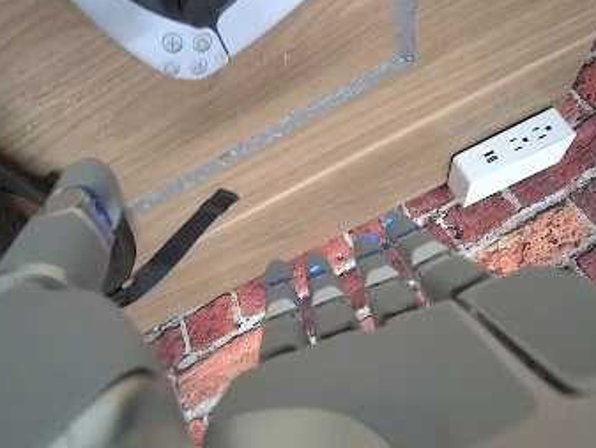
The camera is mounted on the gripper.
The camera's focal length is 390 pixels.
**what is distance of the white power strip to the camera
A: 15 centimeters B: 28 centimeters C: 51 centimeters D: 92 centimeters**
C

**gripper aperture needed for the white power strip?
A: 4 centimeters B: 7 centimeters**
B

